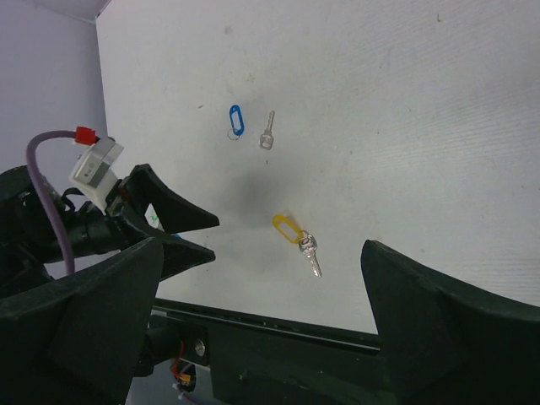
> In this wrist camera shot, should the yellow tag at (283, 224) be moved to the right or to the left to line up with the gripper?
Left.
> What direction should the gripper shift laterally to get farther from the thin silver key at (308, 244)?
Left.
